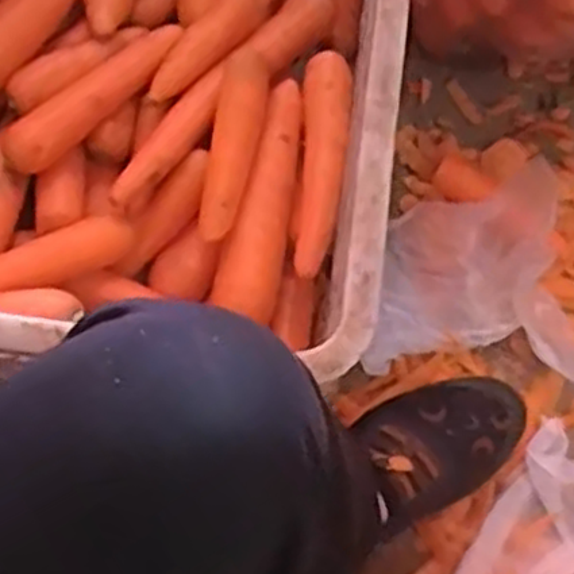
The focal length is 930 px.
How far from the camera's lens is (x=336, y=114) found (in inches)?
27.14

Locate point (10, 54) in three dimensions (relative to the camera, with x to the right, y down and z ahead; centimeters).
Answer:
(-21.6, -18.1, 71.4)

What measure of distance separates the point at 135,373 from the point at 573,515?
1.661 feet

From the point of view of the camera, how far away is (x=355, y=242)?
1.607 feet

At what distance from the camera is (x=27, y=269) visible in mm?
637

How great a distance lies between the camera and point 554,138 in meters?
0.82

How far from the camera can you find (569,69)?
0.85 m

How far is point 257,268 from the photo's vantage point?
0.68m

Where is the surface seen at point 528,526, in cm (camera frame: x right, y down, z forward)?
(17.8, 17.7, 69.9)

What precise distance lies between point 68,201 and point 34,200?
25 millimetres

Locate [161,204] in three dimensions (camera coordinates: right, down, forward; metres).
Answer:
(-0.095, -0.062, 0.695)

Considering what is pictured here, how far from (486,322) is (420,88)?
0.726ft

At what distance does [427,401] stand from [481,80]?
32.1 centimetres

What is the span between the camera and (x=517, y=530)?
27.47 inches

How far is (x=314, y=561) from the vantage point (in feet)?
1.67

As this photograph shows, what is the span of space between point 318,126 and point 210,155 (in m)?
0.08

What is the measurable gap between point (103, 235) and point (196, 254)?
0.08 metres

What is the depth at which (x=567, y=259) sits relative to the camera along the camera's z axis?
0.78 m
